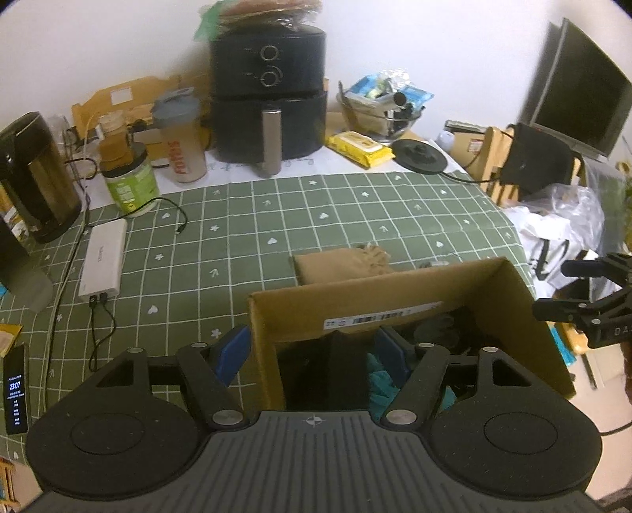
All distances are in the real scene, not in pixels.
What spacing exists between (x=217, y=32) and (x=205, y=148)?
336mm

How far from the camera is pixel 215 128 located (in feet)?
1.80

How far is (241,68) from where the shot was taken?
1.502 feet

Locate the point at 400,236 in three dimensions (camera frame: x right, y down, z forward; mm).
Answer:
(154, -49, 500)

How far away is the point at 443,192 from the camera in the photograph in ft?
1.96

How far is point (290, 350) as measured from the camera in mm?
282

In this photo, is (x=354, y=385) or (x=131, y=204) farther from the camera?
(x=131, y=204)

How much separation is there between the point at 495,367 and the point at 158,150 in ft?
2.63

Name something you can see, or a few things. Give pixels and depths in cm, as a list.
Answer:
- tan drawstring pouch (340, 266): 42.3 cm
- open brown cardboard box (510, 312): 25.6 cm

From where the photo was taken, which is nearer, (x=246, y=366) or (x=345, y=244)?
(x=246, y=366)

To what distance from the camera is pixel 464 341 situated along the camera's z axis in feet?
1.02

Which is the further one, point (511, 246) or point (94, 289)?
point (511, 246)

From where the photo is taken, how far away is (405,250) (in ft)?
1.58

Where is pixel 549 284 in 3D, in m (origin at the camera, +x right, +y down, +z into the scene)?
(0.799, 0.071, 0.753)

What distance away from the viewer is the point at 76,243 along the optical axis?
0.45 metres

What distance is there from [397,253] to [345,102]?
395 millimetres

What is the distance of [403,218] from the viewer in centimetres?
53.0

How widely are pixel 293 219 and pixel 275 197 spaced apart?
70mm
